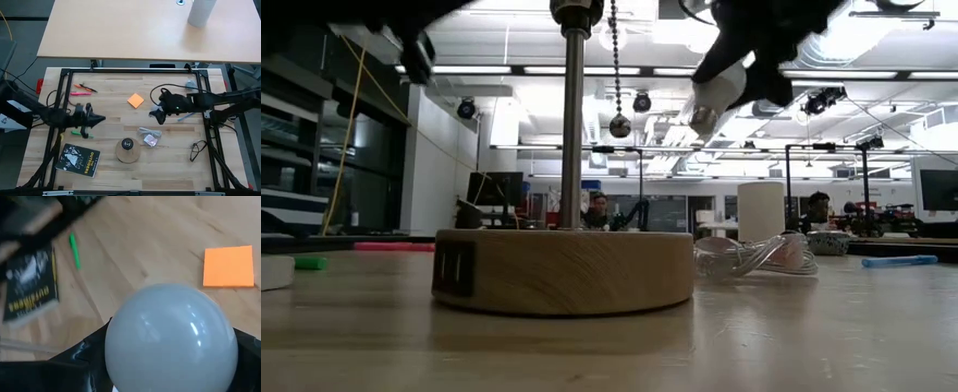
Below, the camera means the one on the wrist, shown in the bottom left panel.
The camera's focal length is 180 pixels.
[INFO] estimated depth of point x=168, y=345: 63 mm
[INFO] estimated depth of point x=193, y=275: 309 mm
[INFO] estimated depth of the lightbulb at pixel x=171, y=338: 63 mm
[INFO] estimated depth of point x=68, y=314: 407 mm
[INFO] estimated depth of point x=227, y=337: 66 mm
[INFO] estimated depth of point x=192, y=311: 67 mm
